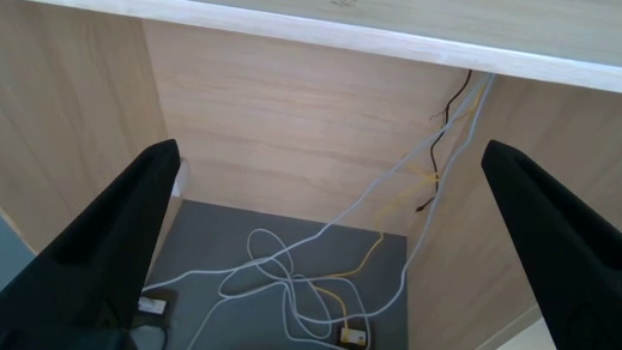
Operator: What's the camera-distance offset of the point at (161, 311) beyond the point at (140, 121)?
A: 1.9 inches
B: 3.7 inches
C: 7.3 inches
D: 1.0 inches
Robot: C
Operator: distance camera the point at (611, 154)
A: 32.3 inches
B: 18.9 inches
Robot: B
Operator: depth of the point at (161, 312)
A: 41.2 inches
B: 178.2 inches
C: 85.7 inches
Robot: A
Operator: Determine whether the point at (225, 83) is positioned farther from the camera than the point at (295, 164).
A: No
B: Yes
Robot: A
Operator: Give the depth of the point at (400, 344) relative to the camera.
A: 42.1 inches
B: 72.6 inches
C: 125.3 inches
D: 216.2 inches
Robot: A
Operator: Checking: how far is the point at (295, 164) from the point at (161, 311)?
A: 65.8 inches
B: 37.2 inches
C: 11.9 inches
D: 21.0 inches
Robot: D
Operator: Between the point at (161, 312) and the point at (140, 121), how far is it?
A: 20.5 inches
B: 35.5 inches
Robot: A
